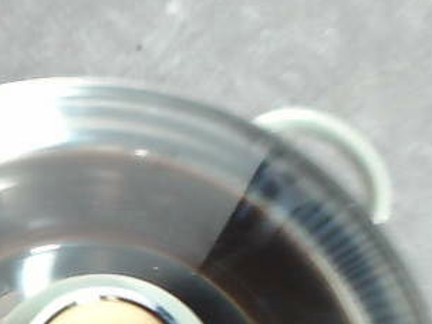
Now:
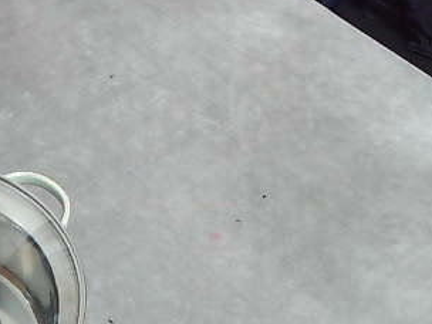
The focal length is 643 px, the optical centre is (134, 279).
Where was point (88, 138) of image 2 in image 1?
[332, 7]
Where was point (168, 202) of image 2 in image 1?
out of view
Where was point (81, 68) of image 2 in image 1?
out of view
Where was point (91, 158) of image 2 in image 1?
[338, 45]
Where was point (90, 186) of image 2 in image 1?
[337, 98]
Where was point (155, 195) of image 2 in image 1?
out of view
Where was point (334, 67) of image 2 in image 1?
out of view
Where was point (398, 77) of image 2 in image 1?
out of view
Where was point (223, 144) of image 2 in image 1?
out of view
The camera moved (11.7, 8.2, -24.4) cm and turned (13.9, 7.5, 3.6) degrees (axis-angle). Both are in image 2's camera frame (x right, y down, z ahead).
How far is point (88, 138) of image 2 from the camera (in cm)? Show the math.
Same point in image 1: (332, 7)
Lens distortion: small
Without the rotation = (332, 7) rotated by (-13.9, -7.5, -3.6) degrees = (221, 174)
Disparity in x = 221 - 88 = 133 px
Pixels from centre = 221 - 134 = 87 px
Depth = (focal length * move right - pixels from centre * move ahead) / disparity = (643 * 11.7 - 87 * (-24.4)) / 133 = (7523.1 - (-2122.8)) / 133 = 9645.9 / 133 = 72.5 cm
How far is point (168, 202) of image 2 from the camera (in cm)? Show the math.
Same point in image 1: out of view, so can't triangulate
Depth by eye ~ 69.6 cm
